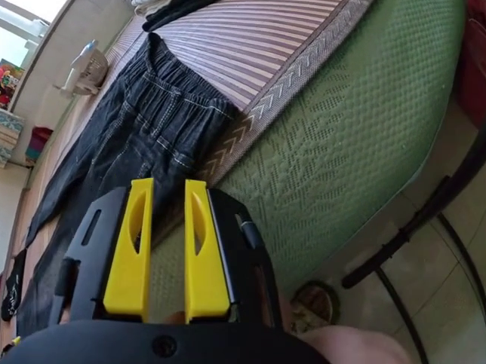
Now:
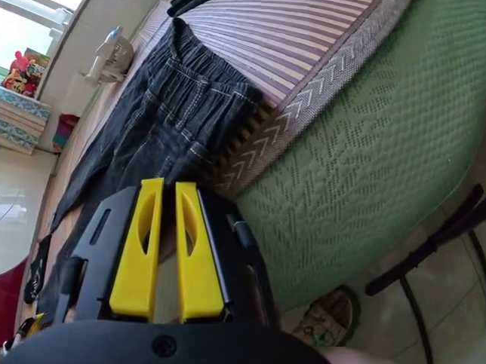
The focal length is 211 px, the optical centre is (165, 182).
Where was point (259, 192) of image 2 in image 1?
[230, 185]
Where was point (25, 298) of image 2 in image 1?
[2, 315]
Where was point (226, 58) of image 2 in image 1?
[197, 70]
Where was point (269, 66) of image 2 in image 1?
[235, 76]
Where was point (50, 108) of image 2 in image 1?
[23, 121]
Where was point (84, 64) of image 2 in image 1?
[58, 77]
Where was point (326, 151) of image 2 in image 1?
[286, 145]
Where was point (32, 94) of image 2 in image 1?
[6, 106]
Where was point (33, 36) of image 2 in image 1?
[9, 47]
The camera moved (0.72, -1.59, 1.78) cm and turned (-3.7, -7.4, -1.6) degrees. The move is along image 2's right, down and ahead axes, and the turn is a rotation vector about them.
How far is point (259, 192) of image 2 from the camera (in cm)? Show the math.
In image 1: (230, 185)
Lens distortion: small
Corrected for the turn = (230, 185) rotated by (3.7, 7.4, 1.6) degrees = (261, 173)
Parallax in y = 173 - 192 = -19 px
Pixels from centre = 173 - 182 = -9 px
Depth = (focal length * move down - pixels from centre * move ahead) / parallax = (211 * (-1.59) - (-9) * 1.78) / (-19) = (-335.49 - (-16.02)) / (-19) = -319.47 / (-19) = 16.8 cm
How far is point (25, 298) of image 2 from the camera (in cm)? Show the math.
In image 1: (2, 315)
Lens distortion: too large to triangulate
Estimated depth ≈ 105.3 cm
